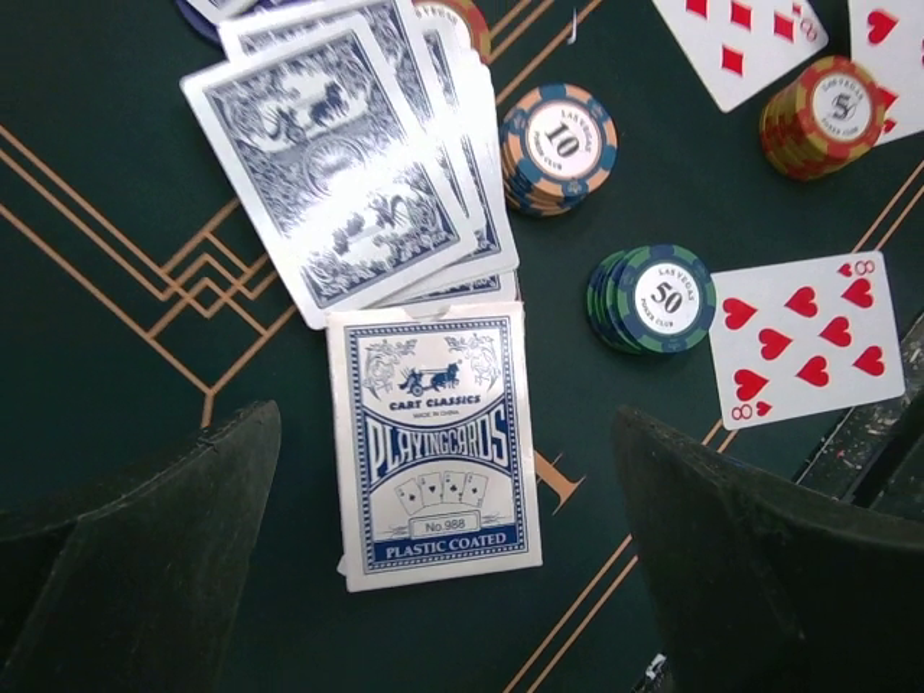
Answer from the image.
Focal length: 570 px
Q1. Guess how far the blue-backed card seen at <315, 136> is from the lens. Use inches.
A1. 7.2 inches.

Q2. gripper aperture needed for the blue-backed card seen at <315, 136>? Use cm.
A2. Best guess: 6.2 centimeters.

